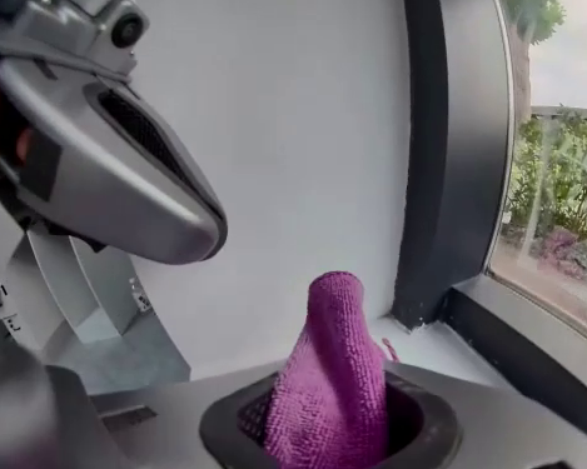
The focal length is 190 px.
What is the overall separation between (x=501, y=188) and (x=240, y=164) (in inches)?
10.18

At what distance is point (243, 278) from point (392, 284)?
0.526 feet

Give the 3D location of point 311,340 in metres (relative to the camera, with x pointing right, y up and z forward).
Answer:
(0.007, -0.053, 0.085)

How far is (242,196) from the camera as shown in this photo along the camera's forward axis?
5.71 inches

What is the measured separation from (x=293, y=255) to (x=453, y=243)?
5.98 inches

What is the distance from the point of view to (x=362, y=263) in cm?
17.8

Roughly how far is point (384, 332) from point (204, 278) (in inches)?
7.67

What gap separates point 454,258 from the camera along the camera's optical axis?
14.3cm

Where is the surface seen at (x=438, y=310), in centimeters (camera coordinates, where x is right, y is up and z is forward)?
(16.3, -8.5, 16.2)

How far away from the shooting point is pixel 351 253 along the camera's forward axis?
17.3 centimetres

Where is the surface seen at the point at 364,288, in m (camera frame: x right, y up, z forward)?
(0.076, -0.058, 0.187)

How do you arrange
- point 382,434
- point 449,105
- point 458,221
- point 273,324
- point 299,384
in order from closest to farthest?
1. point 382,434
2. point 299,384
3. point 449,105
4. point 458,221
5. point 273,324

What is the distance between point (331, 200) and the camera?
0.157 metres

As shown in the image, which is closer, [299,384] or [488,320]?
[299,384]

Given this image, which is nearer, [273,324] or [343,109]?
[343,109]

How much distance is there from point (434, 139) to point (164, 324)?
0.936 ft

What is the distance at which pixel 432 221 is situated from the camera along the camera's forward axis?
0.132m

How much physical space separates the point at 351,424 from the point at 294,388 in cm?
2.4

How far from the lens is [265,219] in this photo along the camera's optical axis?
0.501ft

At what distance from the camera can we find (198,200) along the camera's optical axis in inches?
2.93

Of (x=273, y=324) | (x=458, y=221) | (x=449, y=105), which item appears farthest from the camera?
(x=273, y=324)

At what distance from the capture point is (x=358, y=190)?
157 millimetres

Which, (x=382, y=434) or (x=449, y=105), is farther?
(x=449, y=105)
